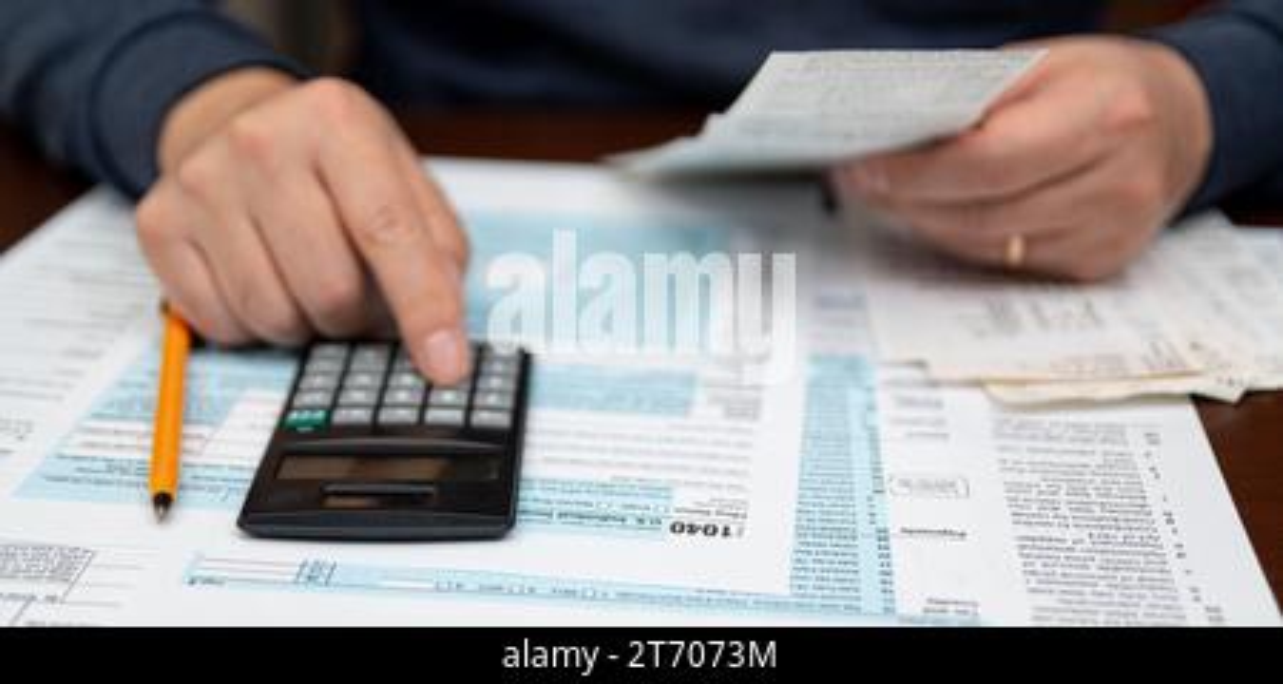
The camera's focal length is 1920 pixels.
The estimated depth of the yellow pencil @ (169, 414) from the camera is 56.8 centimetres.
In camera coordinates, the calculator display screen @ (389, 468) has a depth of 55.1 centimetres.
The camera sees the surface at (118, 468) at a depth of 55.6 centimetres.
Measured from the camera, the calculator keypad @ (400, 391) is 58.5 centimetres away.
Straight-line distance, the calculator keypad @ (400, 391) to the calculator display screen @ (389, 468): 4.0 centimetres.
The vector from the black calculator @ (392, 448) to the yellow pencil @ (169, 414) has a length of 6.8 centimetres.
Looking through the camera, the black calculator @ (392, 448) is about 55.8 centimetres away.
The surface at (249, 394) sits 59.5 centimetres from the camera.
